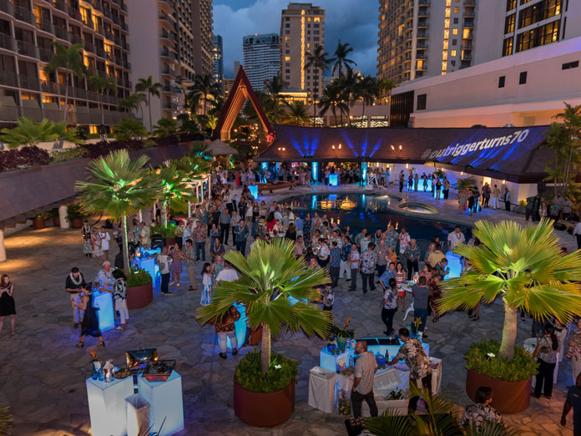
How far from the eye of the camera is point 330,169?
40244 mm

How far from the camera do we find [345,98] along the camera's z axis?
7041 centimetres

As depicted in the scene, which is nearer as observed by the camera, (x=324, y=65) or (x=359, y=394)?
(x=359, y=394)

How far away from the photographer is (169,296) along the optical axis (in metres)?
12.7

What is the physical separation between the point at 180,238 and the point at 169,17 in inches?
2483

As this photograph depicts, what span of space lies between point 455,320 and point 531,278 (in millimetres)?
4966

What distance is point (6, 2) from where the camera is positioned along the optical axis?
32252mm

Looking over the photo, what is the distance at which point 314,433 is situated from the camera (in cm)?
690

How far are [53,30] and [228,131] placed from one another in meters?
18.5

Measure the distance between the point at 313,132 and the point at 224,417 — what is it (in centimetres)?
3567

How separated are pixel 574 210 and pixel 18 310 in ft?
84.6

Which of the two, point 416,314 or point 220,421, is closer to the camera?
point 220,421

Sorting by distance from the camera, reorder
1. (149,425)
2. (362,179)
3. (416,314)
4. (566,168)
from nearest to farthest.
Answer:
(149,425)
(416,314)
(566,168)
(362,179)

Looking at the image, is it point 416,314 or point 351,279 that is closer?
point 416,314

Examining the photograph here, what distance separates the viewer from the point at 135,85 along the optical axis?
57780mm

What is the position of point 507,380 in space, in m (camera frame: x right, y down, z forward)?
(3.71, 2.78, 7.13)

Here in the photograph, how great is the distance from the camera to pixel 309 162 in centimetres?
4005

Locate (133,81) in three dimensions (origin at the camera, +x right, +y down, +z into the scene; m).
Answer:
(-23.18, -20.12, 61.99)

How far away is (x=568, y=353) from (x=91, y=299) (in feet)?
32.9

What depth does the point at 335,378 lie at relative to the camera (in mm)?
7383

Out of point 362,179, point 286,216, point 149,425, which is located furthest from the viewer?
point 362,179

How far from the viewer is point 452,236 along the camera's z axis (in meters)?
14.2

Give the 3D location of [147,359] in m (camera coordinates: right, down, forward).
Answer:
(-2.48, 2.45, 7.29)
